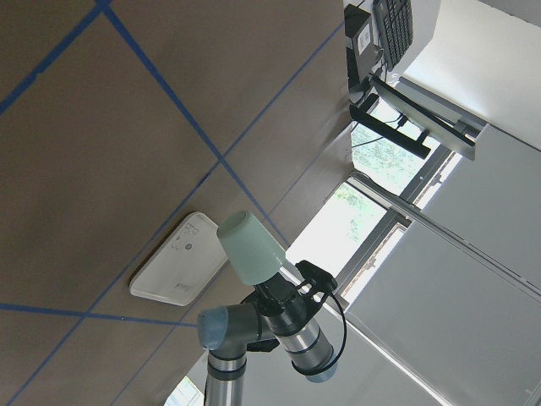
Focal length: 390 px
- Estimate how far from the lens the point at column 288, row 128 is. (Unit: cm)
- approx. 93.2 cm
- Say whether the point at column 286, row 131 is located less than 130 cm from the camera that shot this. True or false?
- true
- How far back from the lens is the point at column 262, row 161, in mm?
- approx. 933 mm
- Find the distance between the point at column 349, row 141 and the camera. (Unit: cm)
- approx. 132.7 cm
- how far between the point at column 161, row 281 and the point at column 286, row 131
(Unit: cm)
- approx. 45.3 cm
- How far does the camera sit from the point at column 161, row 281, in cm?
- approx. 89.1 cm
